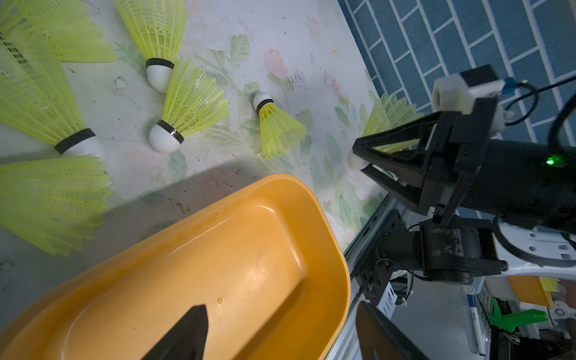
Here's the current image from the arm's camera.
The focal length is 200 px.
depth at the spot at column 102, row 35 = 0.194 m
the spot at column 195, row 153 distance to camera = 0.222 m
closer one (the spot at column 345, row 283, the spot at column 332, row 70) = The spot at column 345, row 283
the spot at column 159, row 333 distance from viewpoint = 0.171 m
